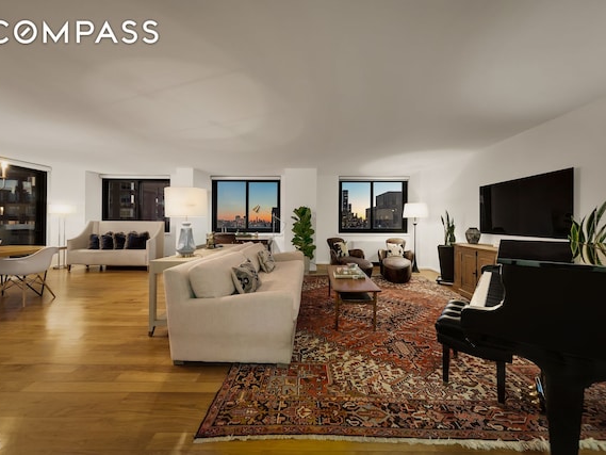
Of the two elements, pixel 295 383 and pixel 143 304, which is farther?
pixel 143 304

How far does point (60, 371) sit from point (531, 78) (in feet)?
15.3

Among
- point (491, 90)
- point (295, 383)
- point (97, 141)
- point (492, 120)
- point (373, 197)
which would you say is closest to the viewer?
point (295, 383)

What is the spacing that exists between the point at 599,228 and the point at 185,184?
730 centimetres

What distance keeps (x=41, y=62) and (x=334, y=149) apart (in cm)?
370

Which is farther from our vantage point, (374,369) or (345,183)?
(345,183)

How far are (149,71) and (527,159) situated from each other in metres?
4.75

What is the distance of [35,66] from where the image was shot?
2253 mm

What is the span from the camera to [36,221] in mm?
6443

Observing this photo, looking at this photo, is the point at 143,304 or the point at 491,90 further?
the point at 143,304

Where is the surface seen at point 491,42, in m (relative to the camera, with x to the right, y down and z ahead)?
(1.36, -1.33, 1.84)

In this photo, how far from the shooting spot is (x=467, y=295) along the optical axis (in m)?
4.10

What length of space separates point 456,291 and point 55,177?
937cm

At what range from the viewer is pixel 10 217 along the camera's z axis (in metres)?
5.83

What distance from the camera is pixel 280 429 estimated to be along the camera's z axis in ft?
4.91

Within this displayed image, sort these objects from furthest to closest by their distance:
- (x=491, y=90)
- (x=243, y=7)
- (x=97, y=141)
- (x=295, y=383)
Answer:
(x=97, y=141) > (x=491, y=90) > (x=295, y=383) > (x=243, y=7)

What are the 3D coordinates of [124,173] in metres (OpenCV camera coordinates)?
(-4.94, -1.50, 7.32)

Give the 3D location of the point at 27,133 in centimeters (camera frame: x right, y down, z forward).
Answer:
(-411, -140, 397)

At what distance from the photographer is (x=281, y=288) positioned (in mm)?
2782

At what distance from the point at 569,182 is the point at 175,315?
4442 mm

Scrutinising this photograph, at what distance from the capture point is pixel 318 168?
20.9 feet

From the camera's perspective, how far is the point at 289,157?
525 centimetres

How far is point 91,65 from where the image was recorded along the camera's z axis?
2234 mm
